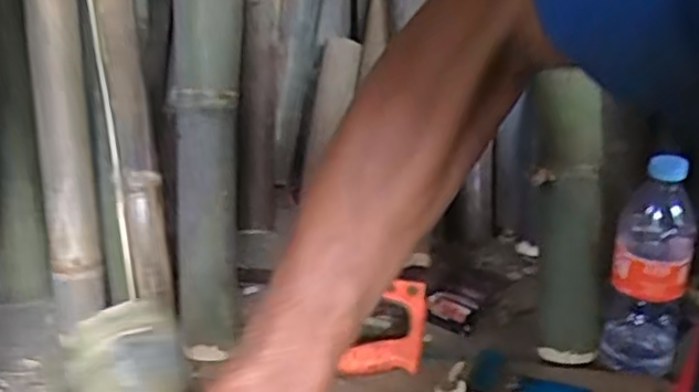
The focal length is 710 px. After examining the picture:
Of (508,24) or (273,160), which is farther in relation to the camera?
(273,160)

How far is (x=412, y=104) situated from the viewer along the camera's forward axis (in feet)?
1.206

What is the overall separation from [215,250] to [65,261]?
0.171m

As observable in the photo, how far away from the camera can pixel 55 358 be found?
30.39 inches

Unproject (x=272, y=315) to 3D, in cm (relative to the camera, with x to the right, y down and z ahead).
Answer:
(-3.9, 6.0, 35.4)

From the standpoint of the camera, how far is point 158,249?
29.50 inches

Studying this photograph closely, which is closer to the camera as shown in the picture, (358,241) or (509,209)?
(358,241)

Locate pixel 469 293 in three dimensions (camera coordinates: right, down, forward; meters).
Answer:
(0.146, 0.118, 0.863)

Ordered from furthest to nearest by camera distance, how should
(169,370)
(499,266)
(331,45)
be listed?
(331,45), (499,266), (169,370)

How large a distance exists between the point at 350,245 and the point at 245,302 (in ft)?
1.852

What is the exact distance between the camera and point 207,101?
71.2 centimetres

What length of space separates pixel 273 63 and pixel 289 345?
75.2cm

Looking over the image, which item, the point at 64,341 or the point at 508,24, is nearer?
the point at 508,24

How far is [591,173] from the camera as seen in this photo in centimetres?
71.4

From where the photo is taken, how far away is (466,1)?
369mm

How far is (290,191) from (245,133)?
0.148 m

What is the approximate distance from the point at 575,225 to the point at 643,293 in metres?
0.091

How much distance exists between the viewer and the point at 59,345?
0.777 m

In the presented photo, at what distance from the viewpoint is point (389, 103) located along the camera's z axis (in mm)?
373

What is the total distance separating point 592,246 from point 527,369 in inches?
5.65

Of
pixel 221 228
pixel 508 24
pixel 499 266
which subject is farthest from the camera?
pixel 499 266

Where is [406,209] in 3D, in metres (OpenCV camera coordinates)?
(0.030, 0.007, 0.370)

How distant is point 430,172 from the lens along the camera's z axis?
0.370 m
